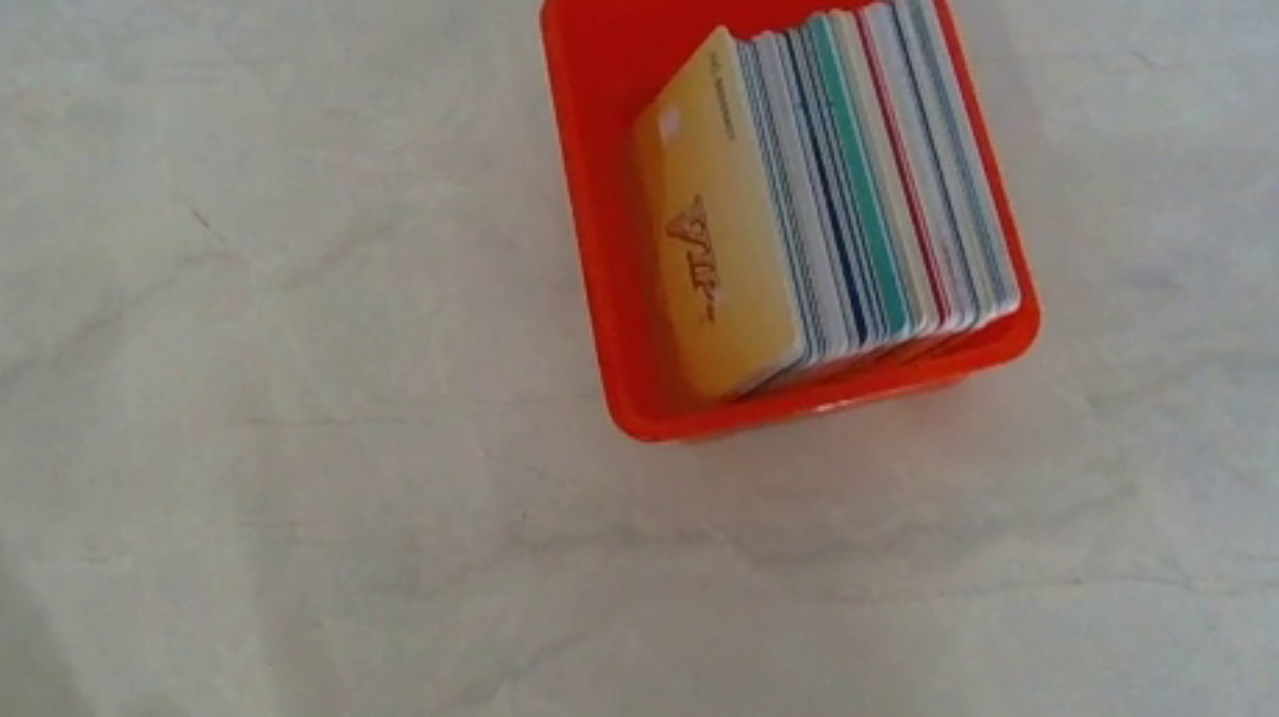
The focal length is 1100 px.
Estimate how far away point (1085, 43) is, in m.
0.287
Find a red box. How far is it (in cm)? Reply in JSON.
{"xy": [624, 23], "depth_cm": 28.8}
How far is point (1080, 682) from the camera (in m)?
0.251
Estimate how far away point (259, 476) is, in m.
0.328
